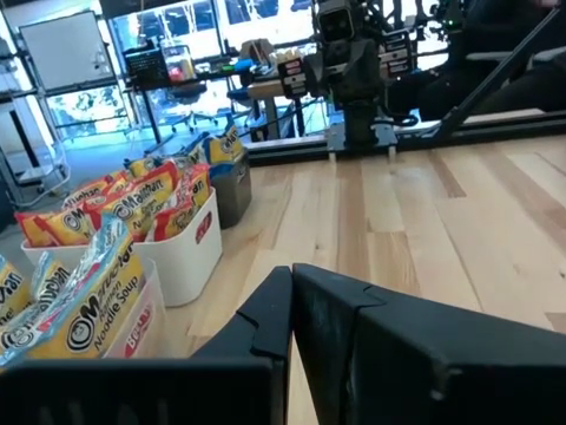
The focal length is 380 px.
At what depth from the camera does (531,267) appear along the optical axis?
14.61 inches

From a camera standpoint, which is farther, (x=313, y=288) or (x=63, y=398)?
(x=313, y=288)

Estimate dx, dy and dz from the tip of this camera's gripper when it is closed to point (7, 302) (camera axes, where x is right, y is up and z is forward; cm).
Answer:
(-22.6, -5.3, 18.2)

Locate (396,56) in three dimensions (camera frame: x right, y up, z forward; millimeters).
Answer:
(156, 216, 543)

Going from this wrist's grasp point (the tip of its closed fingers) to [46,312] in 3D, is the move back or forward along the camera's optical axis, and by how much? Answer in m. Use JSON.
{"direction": "forward", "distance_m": 0.125}

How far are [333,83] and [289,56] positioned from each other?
3.01 inches

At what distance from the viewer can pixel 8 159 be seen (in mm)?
3243

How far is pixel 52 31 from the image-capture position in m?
3.013

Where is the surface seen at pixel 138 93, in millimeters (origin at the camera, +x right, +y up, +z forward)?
(-1242, 1017, 3193)

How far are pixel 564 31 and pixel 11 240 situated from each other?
3003 millimetres

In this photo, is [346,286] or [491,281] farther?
[491,281]

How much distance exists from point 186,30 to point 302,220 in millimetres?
3144

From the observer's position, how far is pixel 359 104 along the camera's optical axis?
70.5 centimetres

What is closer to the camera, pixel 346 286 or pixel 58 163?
pixel 346 286

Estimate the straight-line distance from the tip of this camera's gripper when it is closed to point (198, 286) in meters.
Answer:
0.322

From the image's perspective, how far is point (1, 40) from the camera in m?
3.017

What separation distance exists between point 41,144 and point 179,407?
13.149ft

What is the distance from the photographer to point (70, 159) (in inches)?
134.54

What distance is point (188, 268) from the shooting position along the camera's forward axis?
391mm

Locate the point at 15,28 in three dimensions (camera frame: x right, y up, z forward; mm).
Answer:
(-2251, 1549, 3038)

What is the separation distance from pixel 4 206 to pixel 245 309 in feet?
11.344

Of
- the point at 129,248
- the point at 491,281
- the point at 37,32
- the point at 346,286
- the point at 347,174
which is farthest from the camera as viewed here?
the point at 37,32

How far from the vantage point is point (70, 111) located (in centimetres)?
332.3

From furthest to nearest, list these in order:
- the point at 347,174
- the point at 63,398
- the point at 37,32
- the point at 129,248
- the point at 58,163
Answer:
the point at 58,163
the point at 37,32
the point at 347,174
the point at 129,248
the point at 63,398

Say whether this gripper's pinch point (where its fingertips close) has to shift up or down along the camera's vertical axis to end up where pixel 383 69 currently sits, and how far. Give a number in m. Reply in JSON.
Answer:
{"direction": "up", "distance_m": 0.224}

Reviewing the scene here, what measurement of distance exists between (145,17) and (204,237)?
332.1cm

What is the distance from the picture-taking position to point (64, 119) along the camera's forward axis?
335.8 centimetres
